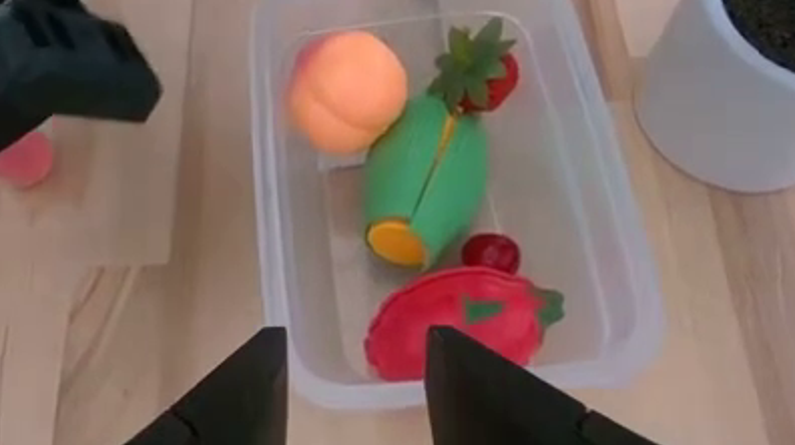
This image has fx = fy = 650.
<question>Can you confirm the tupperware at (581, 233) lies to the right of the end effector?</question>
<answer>yes</answer>
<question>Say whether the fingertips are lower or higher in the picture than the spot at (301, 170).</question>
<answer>lower</answer>
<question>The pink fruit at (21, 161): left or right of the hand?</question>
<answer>left</answer>
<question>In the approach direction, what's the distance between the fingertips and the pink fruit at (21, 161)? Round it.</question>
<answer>8 inches</answer>
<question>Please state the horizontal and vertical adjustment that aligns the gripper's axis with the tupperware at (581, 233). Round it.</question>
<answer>3 inches right; 1 inch down</answer>
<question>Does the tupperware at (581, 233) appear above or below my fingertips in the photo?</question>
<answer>above</answer>
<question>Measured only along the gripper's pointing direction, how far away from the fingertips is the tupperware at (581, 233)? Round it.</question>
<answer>5 inches</answer>
